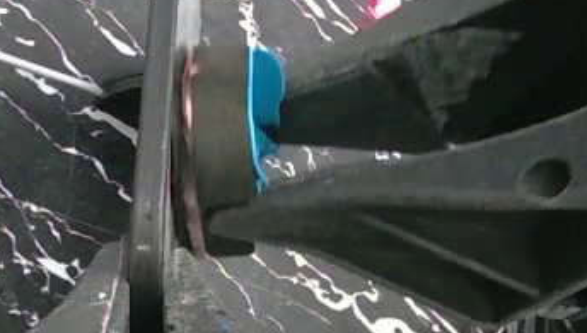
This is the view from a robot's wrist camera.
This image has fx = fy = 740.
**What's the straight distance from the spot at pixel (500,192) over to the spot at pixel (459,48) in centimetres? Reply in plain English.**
distance from the spot at pixel (500,192) to the spot at pixel (459,48) is roughly 4.2 cm

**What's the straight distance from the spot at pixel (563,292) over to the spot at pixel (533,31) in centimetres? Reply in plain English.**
distance from the spot at pixel (563,292) to the spot at pixel (533,31) is roughly 5.9 cm

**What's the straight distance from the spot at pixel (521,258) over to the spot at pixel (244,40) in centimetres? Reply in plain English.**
distance from the spot at pixel (521,258) to the spot at pixel (244,40) is roughly 36.4 cm

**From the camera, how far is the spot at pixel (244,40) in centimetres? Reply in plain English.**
The z-distance from the camera to the spot at pixel (244,40) is 51.7 cm.

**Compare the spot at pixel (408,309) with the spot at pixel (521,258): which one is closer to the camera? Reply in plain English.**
When the spot at pixel (408,309) and the spot at pixel (521,258) are compared by distance to the camera, the closer is the spot at pixel (521,258).

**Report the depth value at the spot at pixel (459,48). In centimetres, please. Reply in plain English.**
The estimated depth of the spot at pixel (459,48) from the camera is 18.0 cm.

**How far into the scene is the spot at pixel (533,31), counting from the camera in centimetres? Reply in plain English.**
The spot at pixel (533,31) lies at roughly 17.7 cm from the camera.

